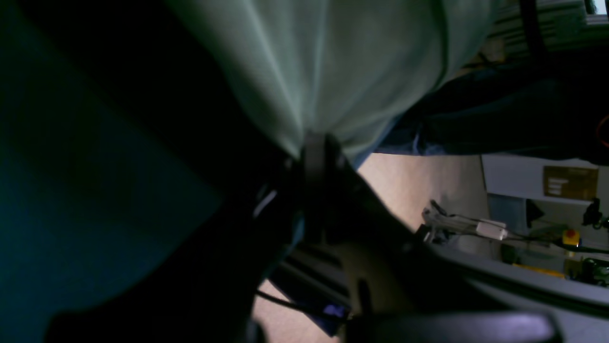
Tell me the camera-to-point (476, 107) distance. ~0.78 meters
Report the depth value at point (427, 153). ~0.95 meters
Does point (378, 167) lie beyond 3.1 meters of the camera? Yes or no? No
